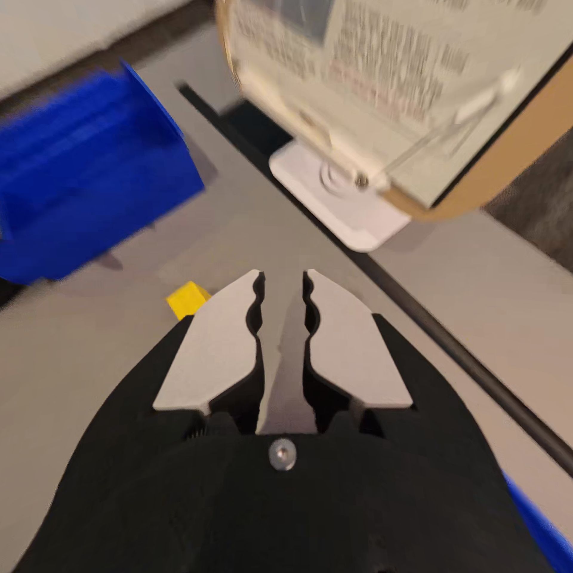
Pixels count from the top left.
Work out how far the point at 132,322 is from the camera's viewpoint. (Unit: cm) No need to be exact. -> The point at 132,322 is at a depth of 33 centimeters.
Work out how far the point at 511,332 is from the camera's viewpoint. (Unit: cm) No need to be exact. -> The point at 511,332 is at a depth of 27 centimeters.
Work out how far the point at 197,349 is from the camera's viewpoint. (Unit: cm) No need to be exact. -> The point at 197,349 is at a depth of 8 centimeters.
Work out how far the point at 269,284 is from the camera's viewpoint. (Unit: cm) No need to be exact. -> The point at 269,284 is at a depth of 33 centimeters.
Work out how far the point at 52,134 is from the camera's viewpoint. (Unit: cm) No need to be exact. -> The point at 52,134 is at a depth of 38 centimeters.
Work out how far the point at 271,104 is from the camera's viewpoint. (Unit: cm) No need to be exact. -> The point at 271,104 is at a depth of 24 centimeters.
